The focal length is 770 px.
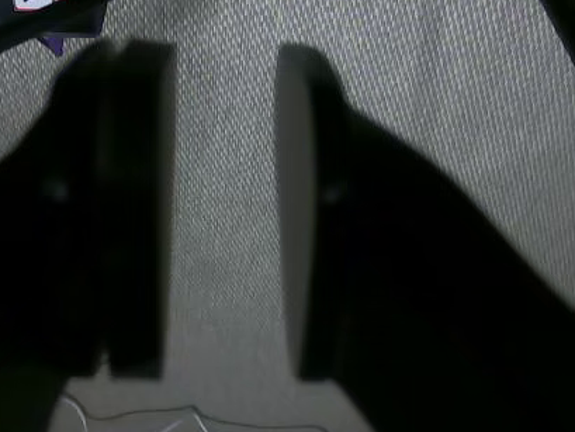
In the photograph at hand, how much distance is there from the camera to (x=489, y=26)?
2.312ft

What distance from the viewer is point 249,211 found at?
0.863 metres

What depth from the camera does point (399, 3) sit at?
0.677 m

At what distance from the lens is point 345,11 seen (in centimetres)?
67.9

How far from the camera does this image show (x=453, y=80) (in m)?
0.750

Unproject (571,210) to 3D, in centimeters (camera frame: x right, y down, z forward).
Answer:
(31.6, -0.9, 90.5)

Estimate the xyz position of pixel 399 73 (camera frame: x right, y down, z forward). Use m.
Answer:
(0.104, -0.135, 0.735)

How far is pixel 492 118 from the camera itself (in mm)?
789

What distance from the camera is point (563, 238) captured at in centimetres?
94.4

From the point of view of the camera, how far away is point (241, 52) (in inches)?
27.61

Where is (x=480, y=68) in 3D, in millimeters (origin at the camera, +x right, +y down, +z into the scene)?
(179, -141, 741)

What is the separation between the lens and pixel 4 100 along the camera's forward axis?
2.431 ft
